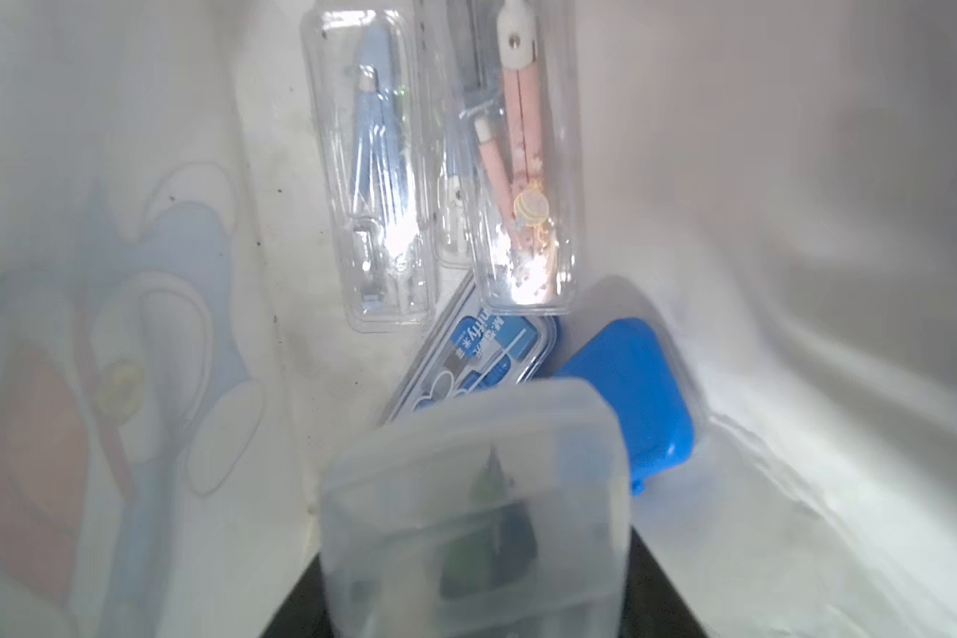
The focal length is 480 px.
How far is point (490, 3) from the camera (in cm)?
16.9
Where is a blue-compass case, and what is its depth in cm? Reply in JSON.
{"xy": [376, 177], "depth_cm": 20.7}
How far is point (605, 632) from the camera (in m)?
0.07
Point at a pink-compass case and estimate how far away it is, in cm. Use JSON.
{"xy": [502, 102], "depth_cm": 18.0}
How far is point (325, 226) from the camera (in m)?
0.22
